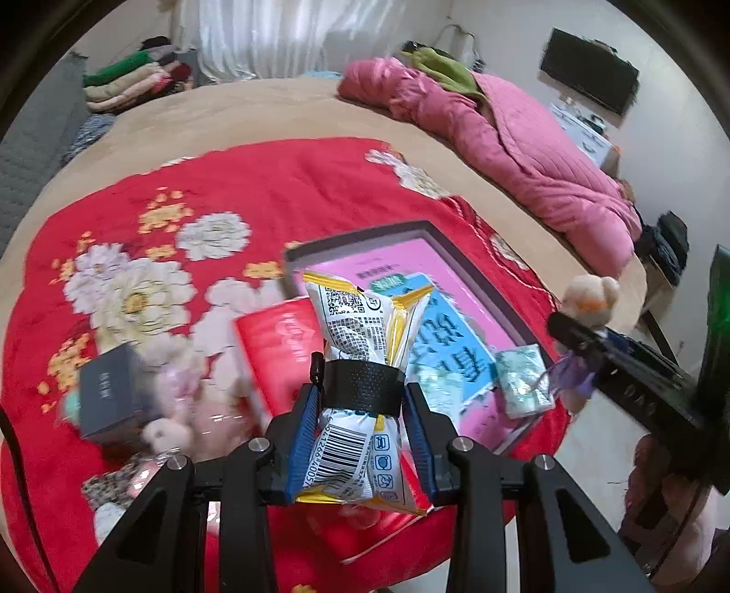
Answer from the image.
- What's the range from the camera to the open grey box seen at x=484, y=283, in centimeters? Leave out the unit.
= 34.7
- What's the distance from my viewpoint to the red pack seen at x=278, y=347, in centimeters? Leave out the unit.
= 18.2
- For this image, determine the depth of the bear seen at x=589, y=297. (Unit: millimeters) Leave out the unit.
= 143
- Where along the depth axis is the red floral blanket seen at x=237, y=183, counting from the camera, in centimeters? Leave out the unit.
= 41.8
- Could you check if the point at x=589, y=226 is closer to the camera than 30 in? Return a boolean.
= True
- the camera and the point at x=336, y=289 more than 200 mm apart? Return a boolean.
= False
